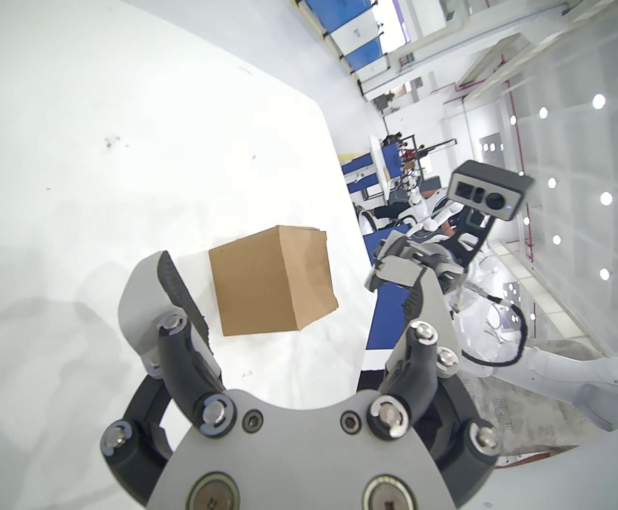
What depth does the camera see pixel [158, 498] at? 4.4 cm
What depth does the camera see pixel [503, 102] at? 526.2 cm
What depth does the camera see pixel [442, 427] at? 6.4 cm
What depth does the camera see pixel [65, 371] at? 11.2 cm
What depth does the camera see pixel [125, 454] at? 5.8 cm
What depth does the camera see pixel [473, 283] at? 28.3 cm
